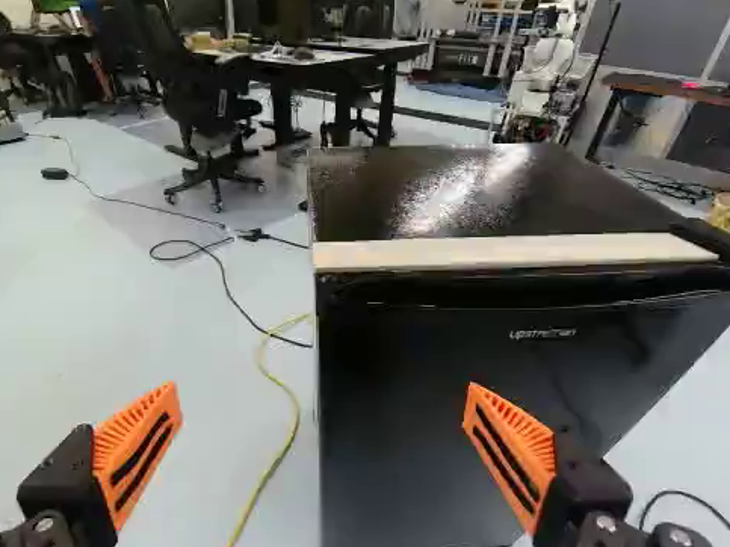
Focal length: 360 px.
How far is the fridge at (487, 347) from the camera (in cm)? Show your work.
Actual size ≈ 45.9 cm
Endpoints: (316, 353), (713, 341)
Size in the image = √((713 − 316)² + (353 − 341)²) = 397 px
Depth = focal length × actual size / size in the image = 360 × 45.9 / 397 = 41.6 cm
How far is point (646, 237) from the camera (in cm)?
39.9
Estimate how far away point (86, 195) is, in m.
2.418
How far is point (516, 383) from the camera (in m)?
0.431
